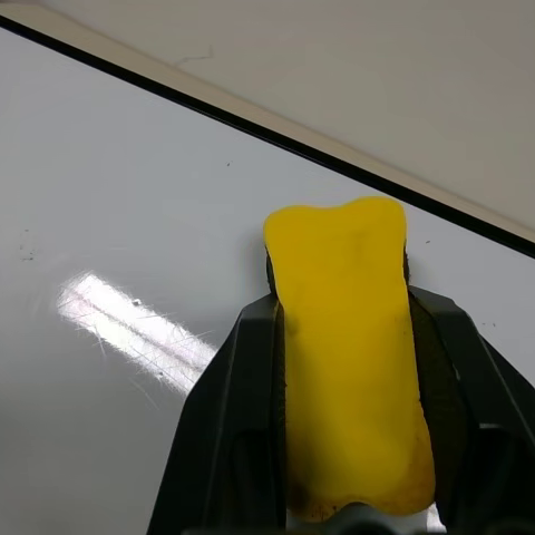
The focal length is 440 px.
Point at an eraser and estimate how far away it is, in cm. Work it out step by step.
Location: (347, 347)
Opposite edges: (334, 206), (364, 502)
Apparent size = √((364 − 334)² + (502 − 206)²) = 298 px
Real size ≈ 6.3 cm
Depth = focal length × real size ÷ apparent size = 440 × 6.3 ÷ 298 = 9.3 cm
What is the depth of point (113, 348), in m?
0.114
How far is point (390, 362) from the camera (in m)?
0.086
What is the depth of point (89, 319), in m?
0.117
